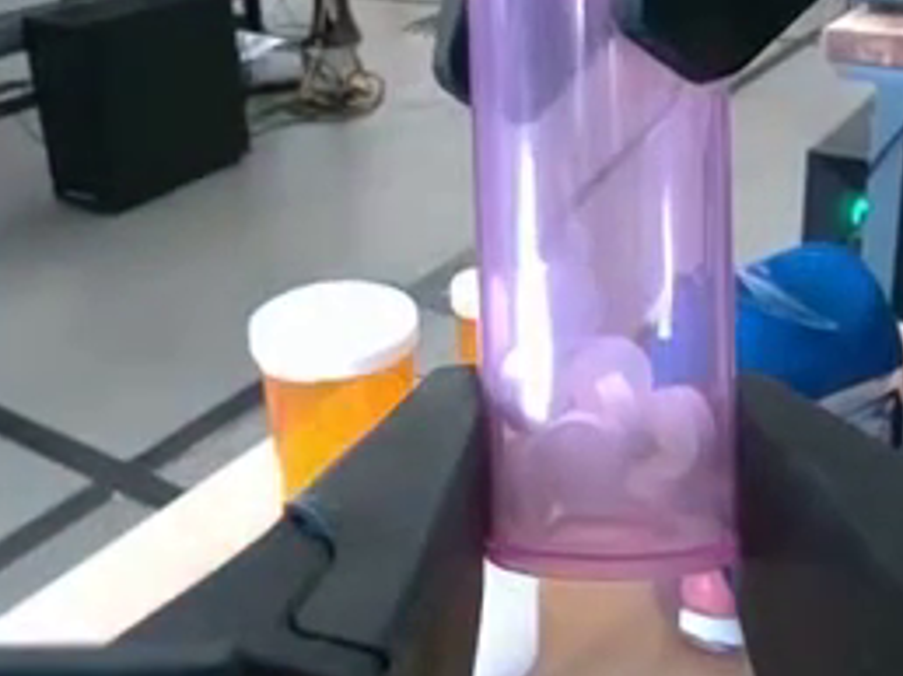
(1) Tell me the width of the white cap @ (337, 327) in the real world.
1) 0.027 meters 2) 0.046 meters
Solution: 2) 0.046 meters
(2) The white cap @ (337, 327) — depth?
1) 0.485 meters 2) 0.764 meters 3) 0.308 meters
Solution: 3) 0.308 meters
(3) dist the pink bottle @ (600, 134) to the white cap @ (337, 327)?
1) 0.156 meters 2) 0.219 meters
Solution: 2) 0.219 meters
